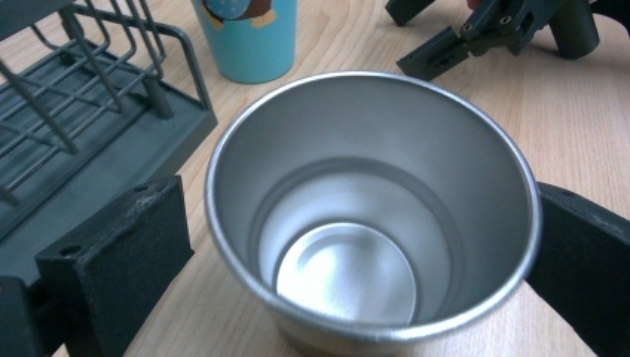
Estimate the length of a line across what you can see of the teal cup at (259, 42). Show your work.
True size ≈ 5.8 cm
Edges: (208, 42), (294, 42)
Size in pixels = 294 − 208 = 86 px
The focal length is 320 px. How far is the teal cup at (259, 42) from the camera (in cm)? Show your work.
Distance = focal length × true size ÷ size in pixels = 320 × 5.8 ÷ 86 = 21.6 cm
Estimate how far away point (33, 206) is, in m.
0.144
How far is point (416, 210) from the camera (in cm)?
12.8
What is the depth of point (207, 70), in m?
0.244
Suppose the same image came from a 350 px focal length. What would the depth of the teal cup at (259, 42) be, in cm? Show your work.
Distance = focal length × true size ÷ size in pixels = 350 × 5.8 ÷ 86 = 23.6 cm
